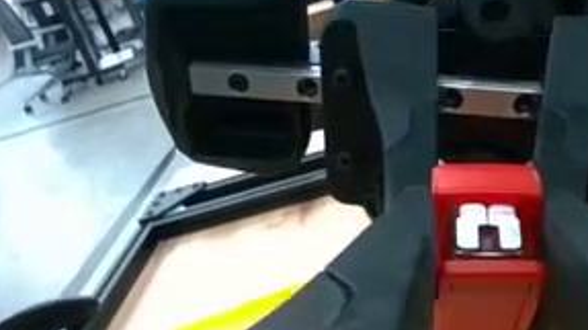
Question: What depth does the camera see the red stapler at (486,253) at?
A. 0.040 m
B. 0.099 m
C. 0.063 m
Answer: B

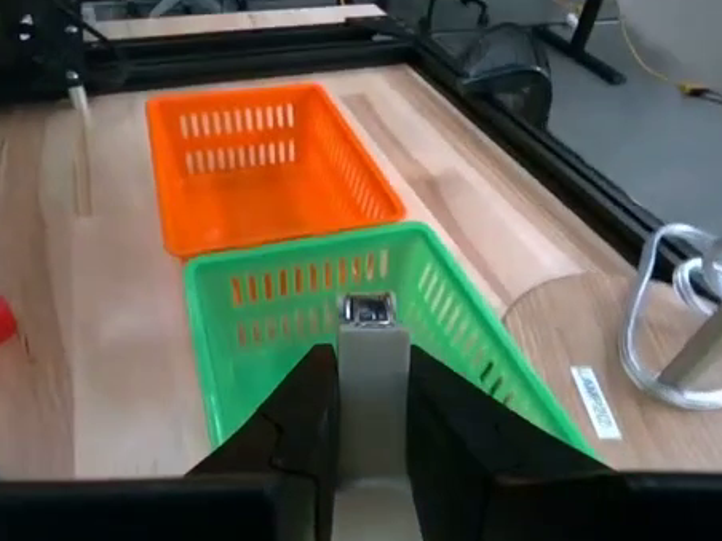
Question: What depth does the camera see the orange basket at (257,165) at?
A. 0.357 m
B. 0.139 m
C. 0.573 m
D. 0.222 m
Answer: A

